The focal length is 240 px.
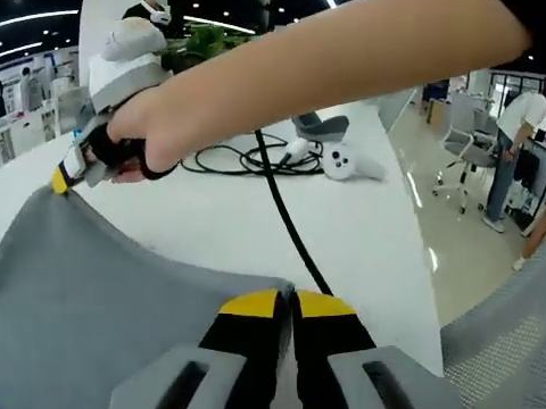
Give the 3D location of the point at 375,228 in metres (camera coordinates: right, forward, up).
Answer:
(0.148, 0.327, -0.038)

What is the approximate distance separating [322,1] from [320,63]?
576.0cm

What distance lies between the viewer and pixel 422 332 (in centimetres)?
18.2

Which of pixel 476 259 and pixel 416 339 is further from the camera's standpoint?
pixel 476 259

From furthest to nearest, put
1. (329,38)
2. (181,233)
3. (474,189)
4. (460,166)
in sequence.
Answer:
(460,166) > (474,189) > (181,233) > (329,38)

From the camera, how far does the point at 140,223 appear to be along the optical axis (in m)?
0.309

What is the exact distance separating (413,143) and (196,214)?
4.091 m

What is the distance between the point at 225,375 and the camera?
0.174 ft

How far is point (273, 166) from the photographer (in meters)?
0.463

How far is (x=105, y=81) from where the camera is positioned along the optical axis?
0.138 m

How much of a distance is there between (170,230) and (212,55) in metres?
0.401

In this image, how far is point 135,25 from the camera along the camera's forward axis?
0.421 feet

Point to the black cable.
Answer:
[284, 217]

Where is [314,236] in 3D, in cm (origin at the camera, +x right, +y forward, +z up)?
(5.4, 31.2, -4.3)

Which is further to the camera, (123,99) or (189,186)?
(189,186)

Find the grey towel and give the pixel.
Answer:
[89, 291]

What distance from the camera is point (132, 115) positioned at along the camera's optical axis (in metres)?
0.140

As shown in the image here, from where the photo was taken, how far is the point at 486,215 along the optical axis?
1.678 m

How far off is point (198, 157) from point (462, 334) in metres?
0.553
